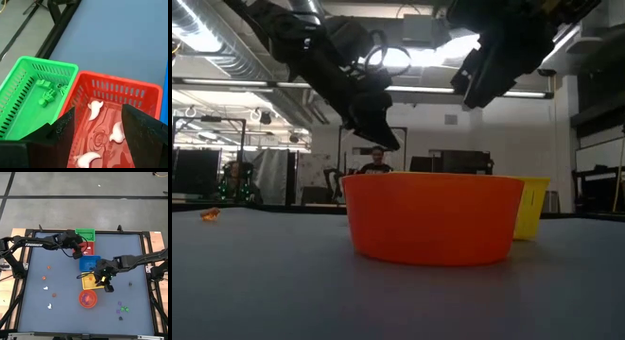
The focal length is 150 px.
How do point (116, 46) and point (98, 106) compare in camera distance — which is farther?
point (116, 46)

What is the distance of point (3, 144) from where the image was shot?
0.113ft

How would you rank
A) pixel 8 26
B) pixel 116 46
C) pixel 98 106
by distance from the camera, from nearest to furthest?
pixel 98 106, pixel 116 46, pixel 8 26

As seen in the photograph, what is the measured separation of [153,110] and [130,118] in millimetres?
111

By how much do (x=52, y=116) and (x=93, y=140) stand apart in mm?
78

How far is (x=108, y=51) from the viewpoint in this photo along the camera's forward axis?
0.991 feet

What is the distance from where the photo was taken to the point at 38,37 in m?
1.641

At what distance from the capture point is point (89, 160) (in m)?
0.202

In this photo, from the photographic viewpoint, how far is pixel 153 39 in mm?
296

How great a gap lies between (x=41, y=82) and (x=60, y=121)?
0.208 m

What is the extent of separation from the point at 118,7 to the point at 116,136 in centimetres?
30.2

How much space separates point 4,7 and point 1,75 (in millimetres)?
1258

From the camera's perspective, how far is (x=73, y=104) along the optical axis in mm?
212

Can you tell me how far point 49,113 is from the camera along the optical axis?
0.253m

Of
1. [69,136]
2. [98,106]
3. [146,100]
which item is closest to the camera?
[69,136]

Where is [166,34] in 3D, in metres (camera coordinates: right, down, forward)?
(0.160, -0.097, 0.296)

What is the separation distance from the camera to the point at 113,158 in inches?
7.99

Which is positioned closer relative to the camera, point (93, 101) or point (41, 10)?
point (93, 101)

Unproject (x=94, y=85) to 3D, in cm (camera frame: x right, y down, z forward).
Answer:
(1.6, 0.2, 22.8)

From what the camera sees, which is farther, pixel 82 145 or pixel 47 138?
pixel 82 145

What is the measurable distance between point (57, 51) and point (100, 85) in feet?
0.501

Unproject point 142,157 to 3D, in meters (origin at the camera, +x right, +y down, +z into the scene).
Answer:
(0.029, 0.037, 0.075)

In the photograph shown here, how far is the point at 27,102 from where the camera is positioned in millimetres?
271
